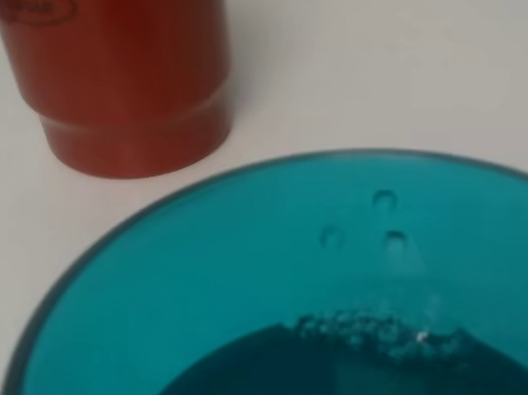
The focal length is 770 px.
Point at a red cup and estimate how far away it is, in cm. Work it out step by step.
Position in the image: (120, 68)
Edges: (18, 82), (226, 82)
Size in the image = 226 - 18 = 208 px
Real size ≈ 7.9 cm
Depth = focal length · real size / size in the image = 770 · 7.9 / 208 = 29.2 cm
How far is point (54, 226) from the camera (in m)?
0.285
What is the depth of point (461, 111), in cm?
32.8
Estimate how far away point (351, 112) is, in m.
0.334
